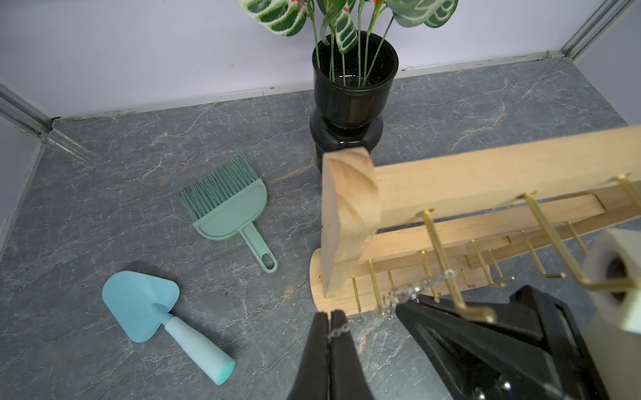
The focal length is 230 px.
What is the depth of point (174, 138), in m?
0.420
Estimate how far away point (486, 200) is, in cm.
7.9
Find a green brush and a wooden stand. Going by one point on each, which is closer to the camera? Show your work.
Green brush: pixel (223, 202), depth ≈ 36.2 cm
Wooden stand: pixel (577, 171), depth ≈ 7.9 cm
Comparison: 7.9 < 36.2
Closer: wooden stand
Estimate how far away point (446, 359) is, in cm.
14.4
